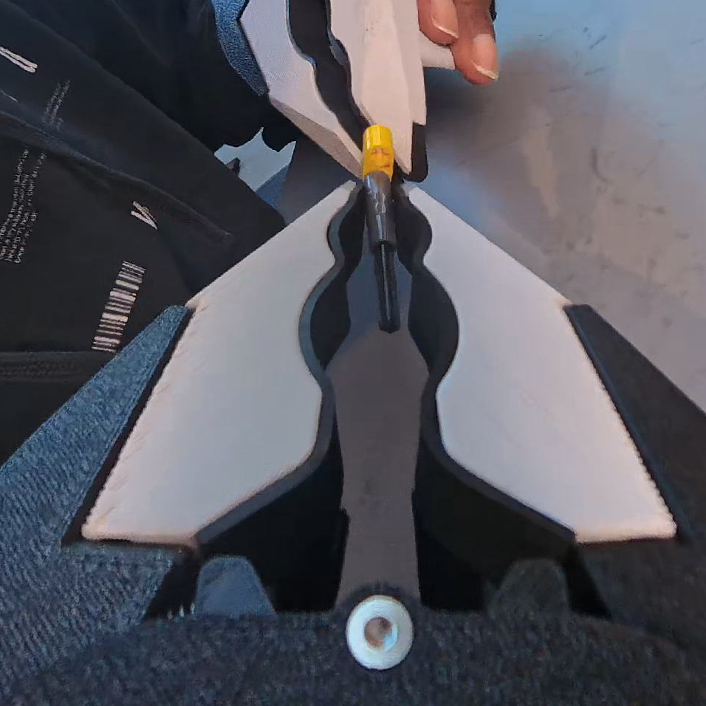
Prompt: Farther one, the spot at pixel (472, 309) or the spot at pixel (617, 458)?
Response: the spot at pixel (472, 309)

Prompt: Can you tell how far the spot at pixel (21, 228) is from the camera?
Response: 25 cm

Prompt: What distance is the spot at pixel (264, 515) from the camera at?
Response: 7 cm

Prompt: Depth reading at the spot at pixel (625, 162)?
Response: 19 cm

